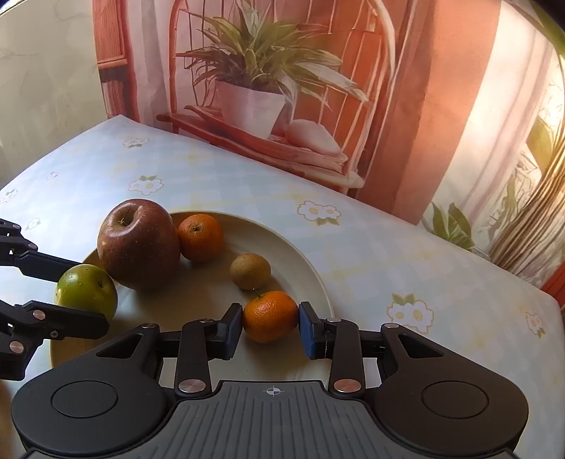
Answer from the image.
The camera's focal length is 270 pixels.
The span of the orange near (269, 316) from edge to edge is 3 centimeters.
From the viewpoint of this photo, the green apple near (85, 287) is 13 centimeters away.
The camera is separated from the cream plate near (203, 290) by 19 centimeters.
